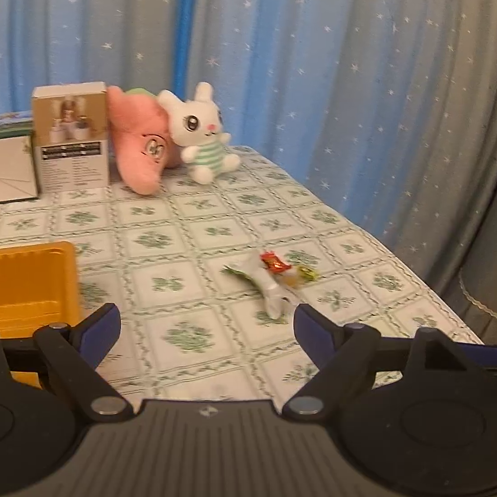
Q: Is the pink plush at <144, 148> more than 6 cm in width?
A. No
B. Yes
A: B. Yes
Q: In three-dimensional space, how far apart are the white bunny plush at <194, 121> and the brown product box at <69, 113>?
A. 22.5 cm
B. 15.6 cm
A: A. 22.5 cm
